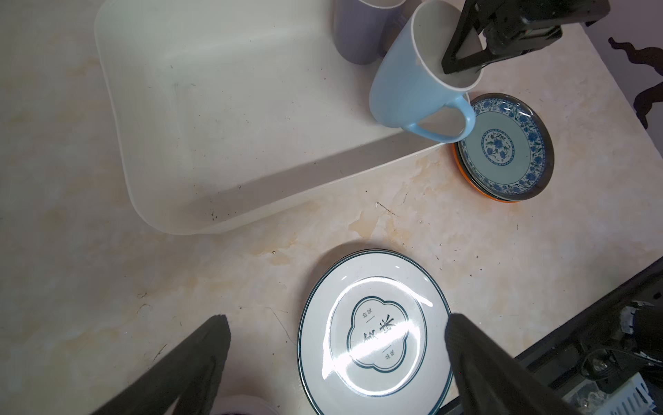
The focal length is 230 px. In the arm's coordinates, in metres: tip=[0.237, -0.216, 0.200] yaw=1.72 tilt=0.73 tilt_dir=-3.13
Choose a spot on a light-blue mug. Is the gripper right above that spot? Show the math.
Light-blue mug: pixel (413, 88)
Spot straight below the gripper: (311, 291)
Error right in the picture ≈ 0.095 m
Error up in the picture ≈ 0.186 m
Picture right, in the arm's axes = (cos(yaw), sin(yaw)) = (cos(1.72), sin(1.72)) = (-0.149, 0.989)
Picture up, in the arm's axes = (-sin(yaw), cos(yaw)) = (-0.989, -0.149)
Move = error right × picture right + error up × picture up = 0.095 × (-0.149, 0.989) + 0.186 × (-0.989, -0.149) = (-0.198, 0.066) m
Goal = tip + move = (0.237, -0.216) + (-0.198, 0.066) = (0.039, -0.150) m
Length of the move = √((-0.198)² + 0.066²) = 0.209 m
Lined up (within 0.02 m)? 0.209 ≥ 0.02, so no
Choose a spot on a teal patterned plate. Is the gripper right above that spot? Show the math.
Teal patterned plate: pixel (507, 156)
Spot straight below the gripper: (311, 291)
Error right in the picture ≈ 0.283 m
Error up in the picture ≈ 0.168 m
Picture right, in the arm's axes = (cos(yaw), sin(yaw)) = (cos(1.72), sin(1.72)) = (-0.149, 0.989)
Picture up, in the arm's axes = (-sin(yaw), cos(yaw)) = (-0.989, -0.149)
Move = error right × picture right + error up × picture up = 0.283 × (-0.149, 0.989) + 0.168 × (-0.989, -0.149) = (-0.208, 0.255) m
Goal = tip + move = (0.237, -0.216) + (-0.208, 0.255) = (0.029, 0.039) m
Length of the move = √((-0.208)² + 0.255²) = 0.329 m
Lined up (within 0.02 m)? 0.329 ≥ 0.02, so no
